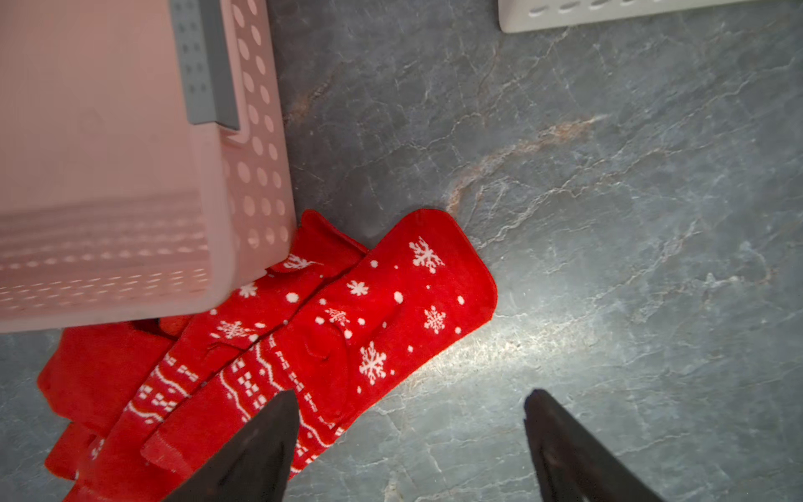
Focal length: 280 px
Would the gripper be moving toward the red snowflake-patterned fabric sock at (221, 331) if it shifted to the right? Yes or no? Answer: no
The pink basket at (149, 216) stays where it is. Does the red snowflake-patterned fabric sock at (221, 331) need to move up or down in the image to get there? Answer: up
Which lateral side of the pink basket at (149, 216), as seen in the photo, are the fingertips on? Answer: right
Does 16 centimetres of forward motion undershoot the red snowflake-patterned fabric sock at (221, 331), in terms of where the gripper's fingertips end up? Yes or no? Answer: no
